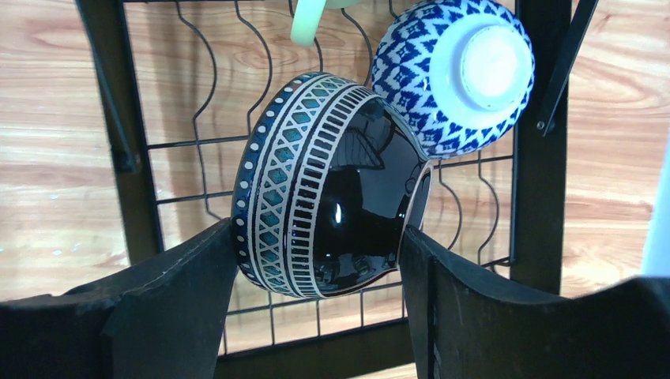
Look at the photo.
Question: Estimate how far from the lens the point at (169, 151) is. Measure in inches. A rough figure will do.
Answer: 10 in.

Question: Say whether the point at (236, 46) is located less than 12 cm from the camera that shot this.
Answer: No.

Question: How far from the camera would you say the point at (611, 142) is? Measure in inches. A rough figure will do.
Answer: About 13 in from the camera.

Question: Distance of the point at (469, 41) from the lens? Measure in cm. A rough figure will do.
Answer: The point at (469, 41) sits about 20 cm away.

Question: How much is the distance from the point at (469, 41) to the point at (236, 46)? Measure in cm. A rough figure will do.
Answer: Roughly 16 cm.

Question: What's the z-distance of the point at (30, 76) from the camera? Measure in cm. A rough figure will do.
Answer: Roughly 22 cm.

